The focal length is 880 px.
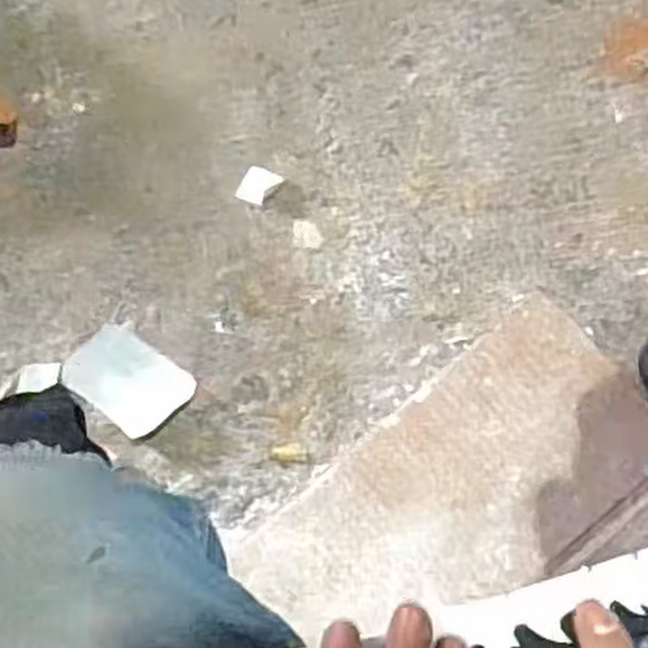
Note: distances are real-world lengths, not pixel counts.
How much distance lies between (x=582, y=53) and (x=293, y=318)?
0.972ft

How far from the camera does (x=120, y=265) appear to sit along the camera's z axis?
2.139 feet

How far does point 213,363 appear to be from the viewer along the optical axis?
643 millimetres

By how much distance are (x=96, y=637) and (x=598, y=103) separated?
530 millimetres

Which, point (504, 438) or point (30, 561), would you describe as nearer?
point (30, 561)

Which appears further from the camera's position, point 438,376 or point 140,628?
point 438,376

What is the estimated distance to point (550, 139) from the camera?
2.156 ft

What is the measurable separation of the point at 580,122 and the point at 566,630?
448mm

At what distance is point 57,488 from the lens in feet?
1.037

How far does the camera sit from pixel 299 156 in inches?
25.81

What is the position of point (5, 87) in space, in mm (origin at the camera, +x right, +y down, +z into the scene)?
(-236, -174, 660)

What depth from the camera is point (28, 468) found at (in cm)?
31.6

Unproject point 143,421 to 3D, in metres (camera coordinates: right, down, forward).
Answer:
(-0.129, 0.070, 0.633)

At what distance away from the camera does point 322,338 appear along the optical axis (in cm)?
64.4

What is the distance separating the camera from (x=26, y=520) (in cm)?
31.1

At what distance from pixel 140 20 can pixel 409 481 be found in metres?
0.397

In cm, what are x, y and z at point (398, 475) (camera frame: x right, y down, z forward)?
(5.4, 10.9, 63.1)

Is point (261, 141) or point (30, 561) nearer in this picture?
point (30, 561)

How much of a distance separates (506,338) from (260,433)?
0.191 meters

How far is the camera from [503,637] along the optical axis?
12.24 inches

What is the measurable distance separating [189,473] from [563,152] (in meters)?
0.362
